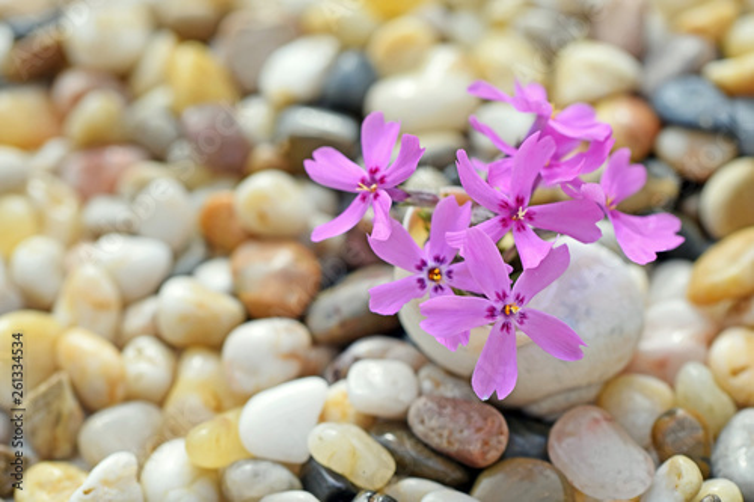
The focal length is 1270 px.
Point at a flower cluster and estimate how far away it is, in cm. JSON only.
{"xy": [474, 251], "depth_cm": 15.1}
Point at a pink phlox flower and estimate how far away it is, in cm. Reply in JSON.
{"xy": [502, 314], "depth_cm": 15.4}
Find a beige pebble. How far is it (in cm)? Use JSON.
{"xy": [92, 367], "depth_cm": 18.4}
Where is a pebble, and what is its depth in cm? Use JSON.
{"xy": [599, 456], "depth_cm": 16.8}
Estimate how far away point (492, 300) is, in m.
0.15
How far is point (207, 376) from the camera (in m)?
0.19
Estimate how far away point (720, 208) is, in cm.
19.9
